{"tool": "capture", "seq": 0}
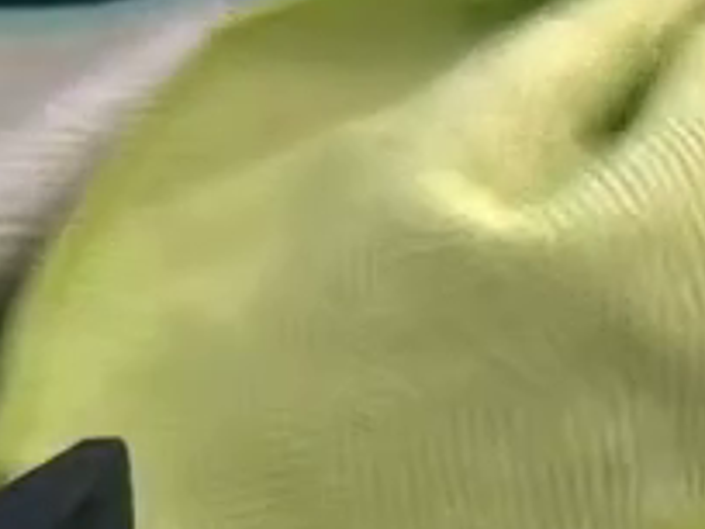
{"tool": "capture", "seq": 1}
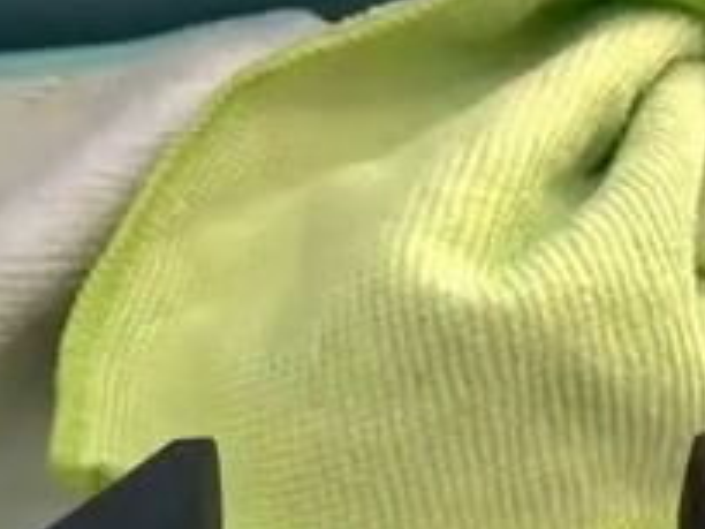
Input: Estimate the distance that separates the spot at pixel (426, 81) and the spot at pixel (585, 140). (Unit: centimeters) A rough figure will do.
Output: 3 cm
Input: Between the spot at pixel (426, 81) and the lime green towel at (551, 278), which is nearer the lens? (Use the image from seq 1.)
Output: the lime green towel at (551, 278)
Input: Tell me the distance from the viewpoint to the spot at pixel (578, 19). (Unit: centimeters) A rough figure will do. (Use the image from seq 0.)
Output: 14 cm
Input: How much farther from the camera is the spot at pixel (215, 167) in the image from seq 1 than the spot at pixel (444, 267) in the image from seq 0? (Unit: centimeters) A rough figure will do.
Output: 5 cm
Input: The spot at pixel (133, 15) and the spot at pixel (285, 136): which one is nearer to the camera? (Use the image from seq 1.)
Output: the spot at pixel (285, 136)
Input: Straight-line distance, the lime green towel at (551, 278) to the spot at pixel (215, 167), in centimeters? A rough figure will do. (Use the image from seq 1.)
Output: 6 cm
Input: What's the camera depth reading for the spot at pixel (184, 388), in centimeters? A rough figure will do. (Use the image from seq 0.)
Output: 13 cm
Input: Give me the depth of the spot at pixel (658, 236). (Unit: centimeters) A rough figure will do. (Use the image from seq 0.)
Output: 12 cm
